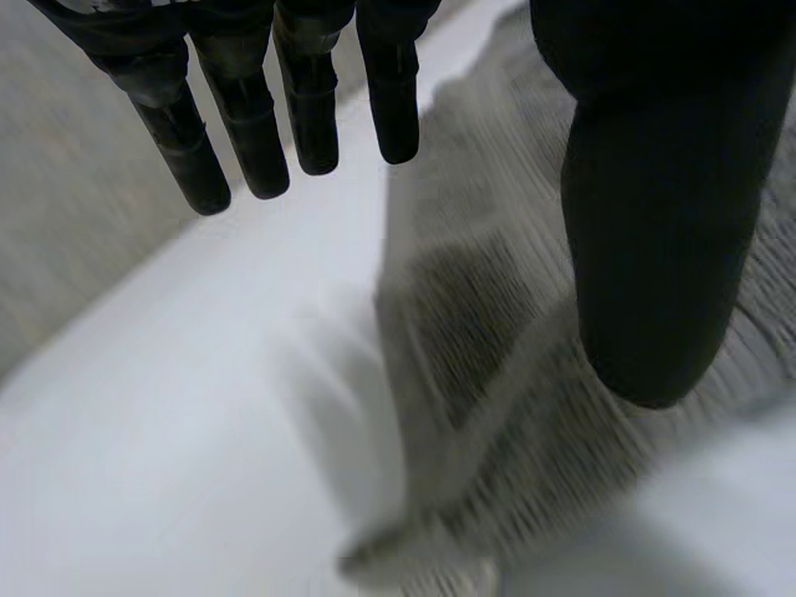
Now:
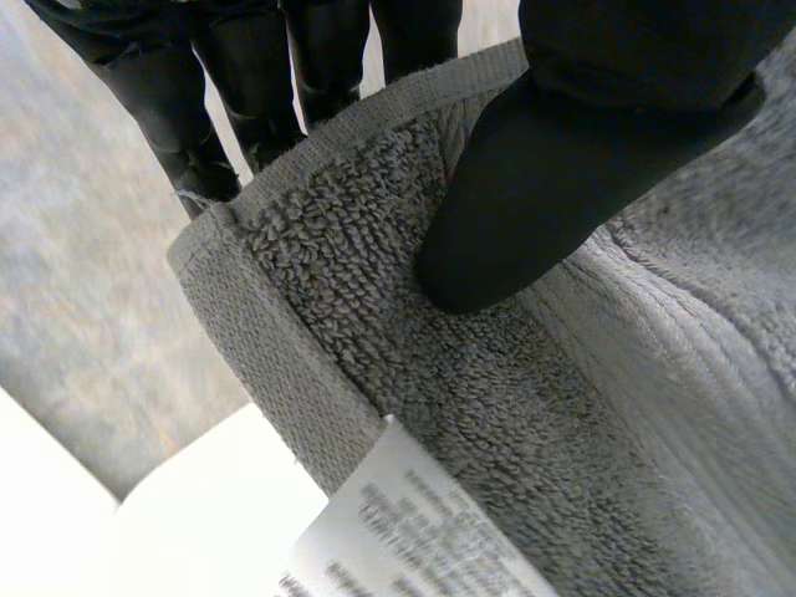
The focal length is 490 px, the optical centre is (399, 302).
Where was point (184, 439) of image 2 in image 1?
[53, 325]
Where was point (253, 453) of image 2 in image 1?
[129, 320]
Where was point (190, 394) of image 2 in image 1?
[50, 275]
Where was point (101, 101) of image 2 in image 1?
out of view
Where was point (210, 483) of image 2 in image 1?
[85, 357]
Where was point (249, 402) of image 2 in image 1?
[123, 278]
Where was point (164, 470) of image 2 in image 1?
[35, 359]
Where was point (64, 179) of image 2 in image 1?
out of view
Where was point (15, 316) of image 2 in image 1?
out of view
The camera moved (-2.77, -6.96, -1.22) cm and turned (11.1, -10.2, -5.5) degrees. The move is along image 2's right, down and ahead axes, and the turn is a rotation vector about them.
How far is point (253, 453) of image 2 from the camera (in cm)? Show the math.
Match in image 1: (129, 320)
Lens distortion: small
Without the rotation = (129, 320) rotated by (-11.1, 10.2, 5.5) degrees = (225, 391)
Parallax in y = 391 − 453 = -62 px
Pixels from centre = 391 − 302 = 89 px
Depth = (focal length × move down − pixels from centre × move ahead) / parallax = (490 × (-6.96) − 89 × (-1.22)) / (-62) = (-3410.4 − (-108.58)) / (-62) = -3301.82 / (-62) = 53.3 cm
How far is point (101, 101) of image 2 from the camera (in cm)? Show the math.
Match in image 1: out of view, so can't triangulate
Depth ≈ 53.2 cm
